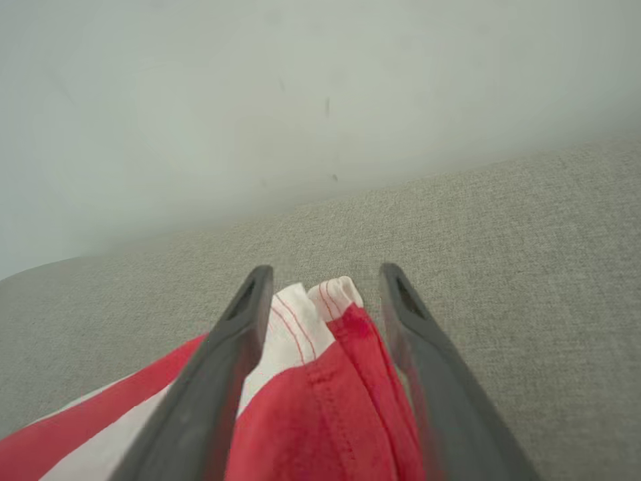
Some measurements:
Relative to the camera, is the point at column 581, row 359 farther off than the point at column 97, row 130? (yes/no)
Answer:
No
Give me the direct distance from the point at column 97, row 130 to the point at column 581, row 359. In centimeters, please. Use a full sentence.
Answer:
The segment joining the point at column 97, row 130 and the point at column 581, row 359 has a length of 52.3 centimetres.
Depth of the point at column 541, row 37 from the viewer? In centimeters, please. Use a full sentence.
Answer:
The point at column 541, row 37 has a depth from the camera of 28.1 centimetres.
